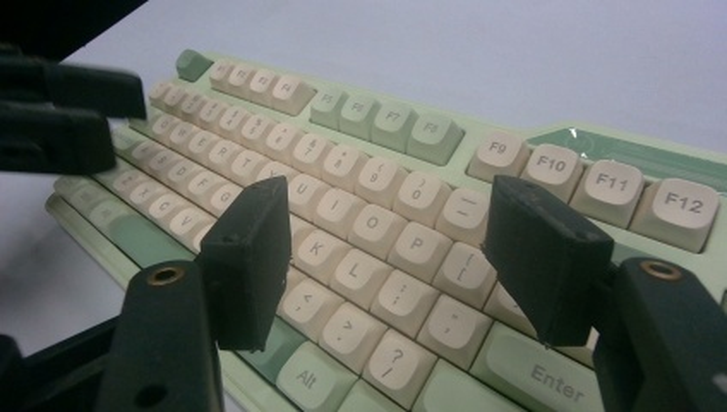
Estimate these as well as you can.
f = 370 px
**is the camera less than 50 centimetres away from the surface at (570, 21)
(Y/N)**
Y

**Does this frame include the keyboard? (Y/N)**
Y

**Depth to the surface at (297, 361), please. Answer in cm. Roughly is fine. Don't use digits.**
twelve centimetres

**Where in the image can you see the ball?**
not visible

